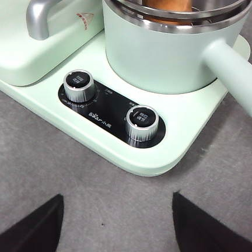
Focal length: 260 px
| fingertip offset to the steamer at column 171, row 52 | Right by 5.2 cm, then up by 5.8 cm, then forward by 16.4 cm. |
